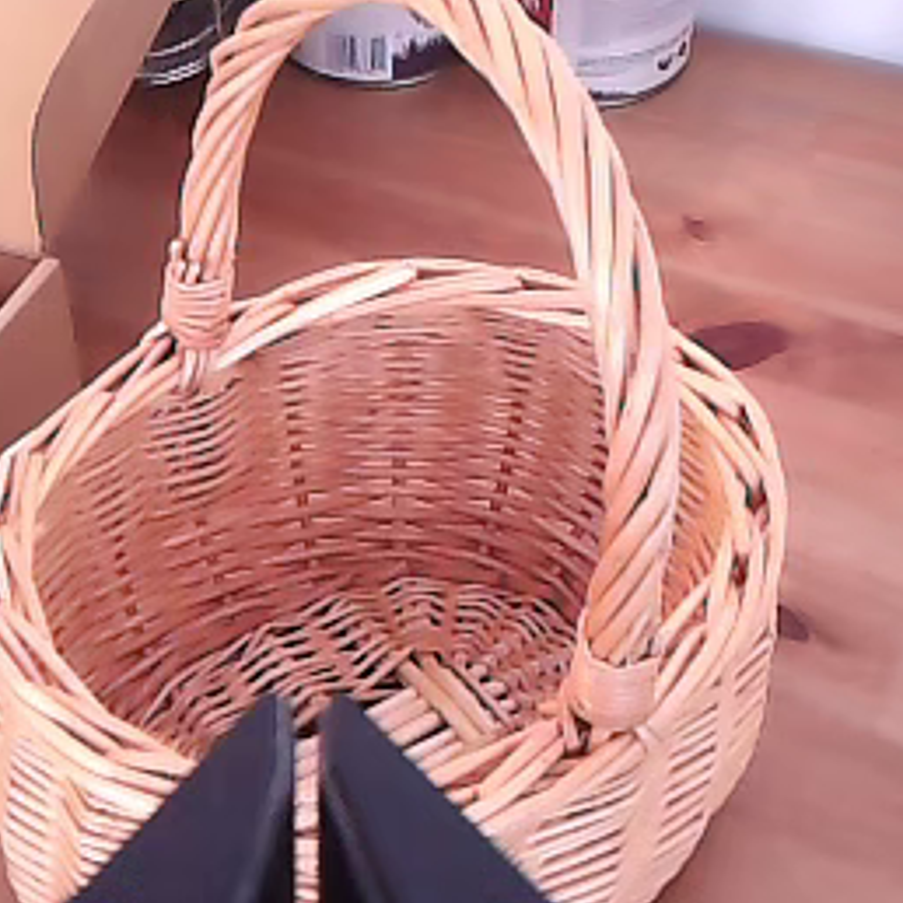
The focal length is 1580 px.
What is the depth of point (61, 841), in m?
0.367
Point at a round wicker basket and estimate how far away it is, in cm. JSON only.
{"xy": [365, 579], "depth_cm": 52.3}
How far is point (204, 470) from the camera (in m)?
0.477
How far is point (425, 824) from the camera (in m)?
0.105
